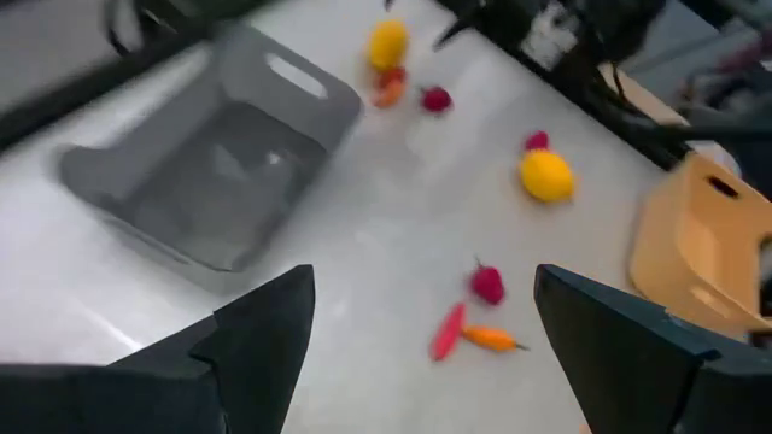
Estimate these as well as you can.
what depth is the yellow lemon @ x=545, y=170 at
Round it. It's 18 in away.
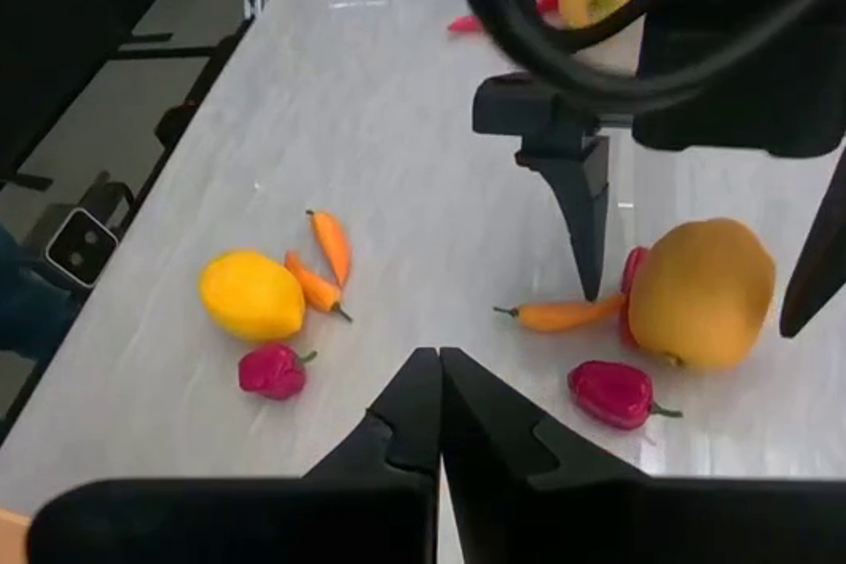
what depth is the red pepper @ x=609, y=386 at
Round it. It's 9 in away.
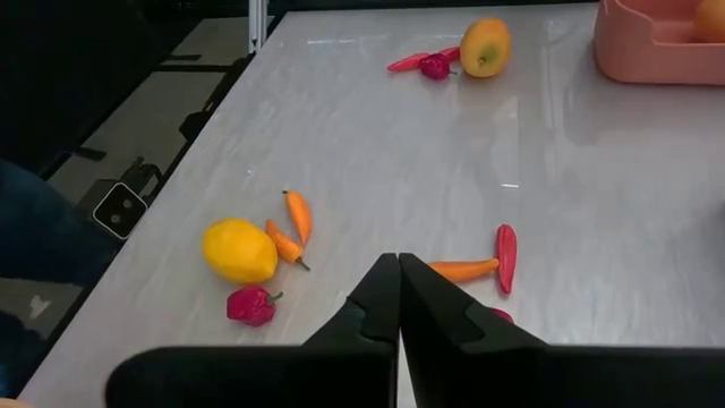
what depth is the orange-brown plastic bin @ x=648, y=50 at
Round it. It's 14 in away.
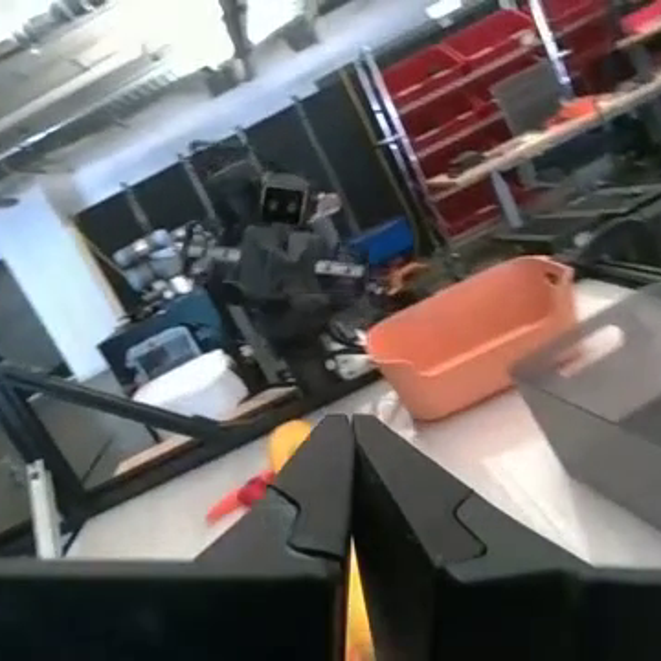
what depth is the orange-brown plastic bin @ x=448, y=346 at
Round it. It's 27 in away.
